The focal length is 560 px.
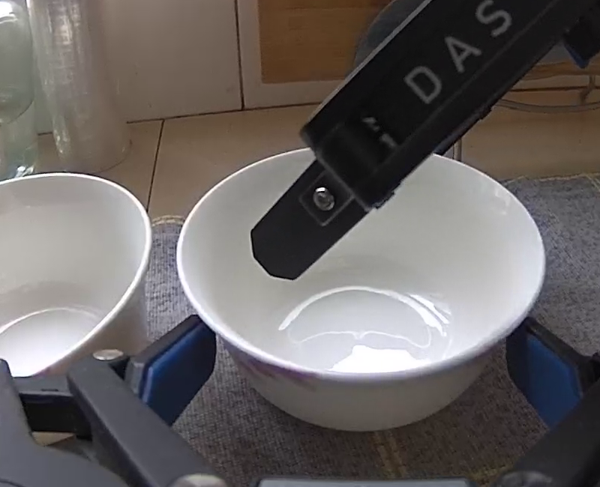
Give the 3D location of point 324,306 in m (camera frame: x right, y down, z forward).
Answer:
(0.009, 0.023, 0.203)

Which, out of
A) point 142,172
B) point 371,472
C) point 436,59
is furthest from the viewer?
point 142,172

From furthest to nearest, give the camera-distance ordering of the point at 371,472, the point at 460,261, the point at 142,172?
1. the point at 142,172
2. the point at 460,261
3. the point at 371,472

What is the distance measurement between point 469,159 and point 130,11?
0.23 meters

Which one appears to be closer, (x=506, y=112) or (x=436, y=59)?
(x=436, y=59)

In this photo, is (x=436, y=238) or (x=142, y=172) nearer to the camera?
(x=436, y=238)

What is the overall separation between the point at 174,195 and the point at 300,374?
0.19 meters

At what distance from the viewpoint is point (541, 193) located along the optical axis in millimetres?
271

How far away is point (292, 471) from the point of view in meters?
0.16

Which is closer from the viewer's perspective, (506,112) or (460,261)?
(460,261)

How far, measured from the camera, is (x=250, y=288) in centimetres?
18.8

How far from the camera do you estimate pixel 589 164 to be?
0.29 metres

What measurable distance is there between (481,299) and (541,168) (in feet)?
0.50

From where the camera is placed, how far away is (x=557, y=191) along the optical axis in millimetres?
273

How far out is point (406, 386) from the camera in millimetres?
125

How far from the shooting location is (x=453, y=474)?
0.15 meters

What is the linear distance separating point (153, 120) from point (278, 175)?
0.20 m

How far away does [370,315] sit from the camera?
19.7cm

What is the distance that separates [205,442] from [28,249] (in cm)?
10.6

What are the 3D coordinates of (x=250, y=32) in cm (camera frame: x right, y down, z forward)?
(-3.4, -13.5, 34.3)

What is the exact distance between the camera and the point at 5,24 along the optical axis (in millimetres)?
257

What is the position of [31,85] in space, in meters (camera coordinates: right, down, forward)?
(-0.155, -0.085, 0.283)

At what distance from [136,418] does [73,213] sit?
13.8 centimetres
